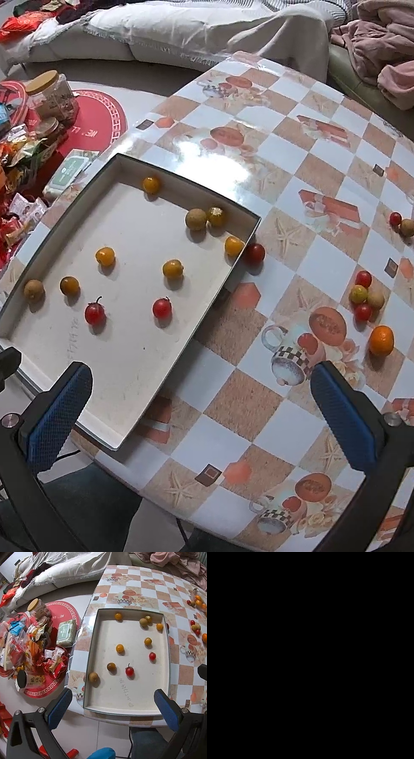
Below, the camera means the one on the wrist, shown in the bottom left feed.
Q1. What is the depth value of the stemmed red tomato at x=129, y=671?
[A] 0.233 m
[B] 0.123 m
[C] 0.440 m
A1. [A] 0.233 m

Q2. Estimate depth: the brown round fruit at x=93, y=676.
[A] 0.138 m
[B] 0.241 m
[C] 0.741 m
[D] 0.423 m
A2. [B] 0.241 m

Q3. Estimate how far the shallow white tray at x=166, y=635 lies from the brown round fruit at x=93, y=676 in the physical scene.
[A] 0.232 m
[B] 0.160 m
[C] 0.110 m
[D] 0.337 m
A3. [A] 0.232 m

